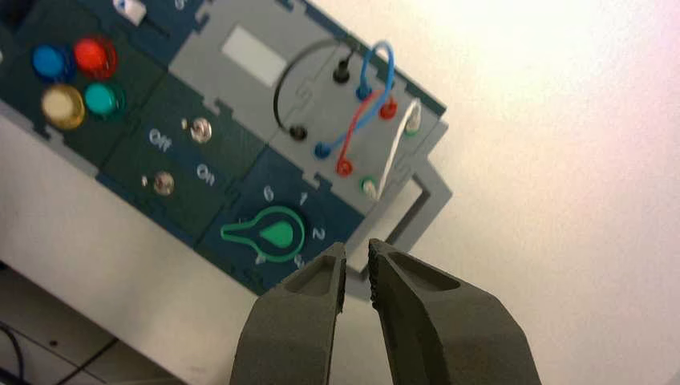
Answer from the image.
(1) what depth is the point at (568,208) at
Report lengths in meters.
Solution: 0.375m
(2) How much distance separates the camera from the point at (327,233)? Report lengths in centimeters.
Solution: 28.7cm
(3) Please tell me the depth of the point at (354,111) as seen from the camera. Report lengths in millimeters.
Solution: 276mm
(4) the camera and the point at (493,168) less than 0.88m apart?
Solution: Yes
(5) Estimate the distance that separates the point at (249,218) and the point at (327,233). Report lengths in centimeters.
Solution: 6.6cm
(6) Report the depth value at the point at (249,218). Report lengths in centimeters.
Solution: 28.5cm
